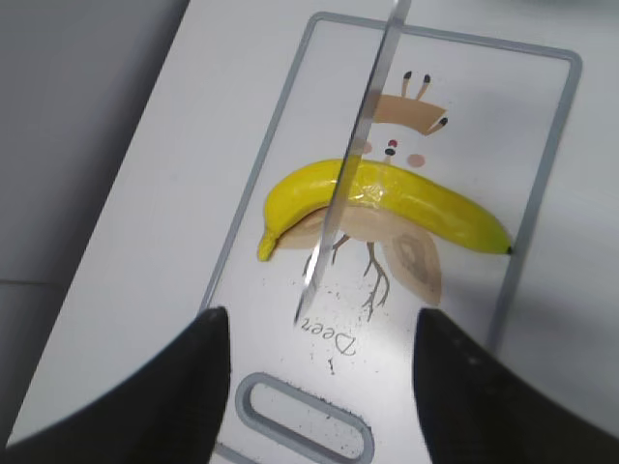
Q1. is it lined up with the plastic banana within 1.2 in or not
A1. no

